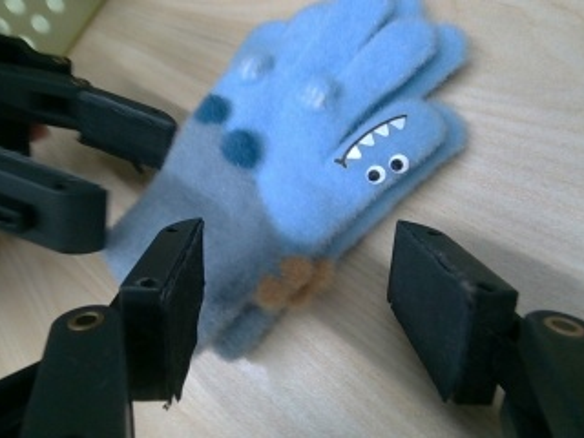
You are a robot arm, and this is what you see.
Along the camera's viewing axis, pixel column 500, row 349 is 71 mm out.
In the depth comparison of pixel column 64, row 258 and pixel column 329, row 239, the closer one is pixel column 329, row 239.
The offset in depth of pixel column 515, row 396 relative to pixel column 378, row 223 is -61 mm.
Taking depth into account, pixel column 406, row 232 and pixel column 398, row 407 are 53 mm apart.
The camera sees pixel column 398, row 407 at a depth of 111 mm.
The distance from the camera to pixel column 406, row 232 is 91 mm.
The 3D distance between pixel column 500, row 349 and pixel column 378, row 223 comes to 63 mm.
